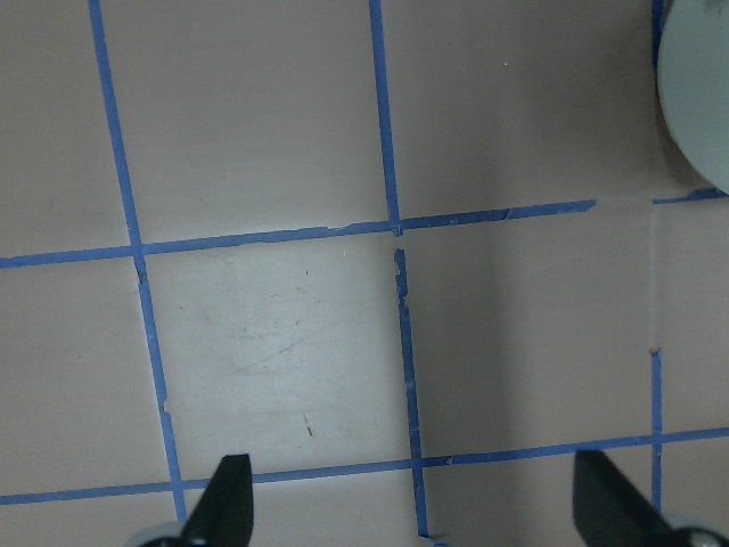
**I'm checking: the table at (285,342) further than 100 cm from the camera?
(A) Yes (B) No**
(B)

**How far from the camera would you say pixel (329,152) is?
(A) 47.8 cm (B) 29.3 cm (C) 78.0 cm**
(A)

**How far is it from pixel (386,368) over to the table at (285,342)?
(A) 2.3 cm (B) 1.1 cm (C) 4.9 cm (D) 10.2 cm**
(D)

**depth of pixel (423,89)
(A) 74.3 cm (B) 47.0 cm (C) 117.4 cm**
(B)

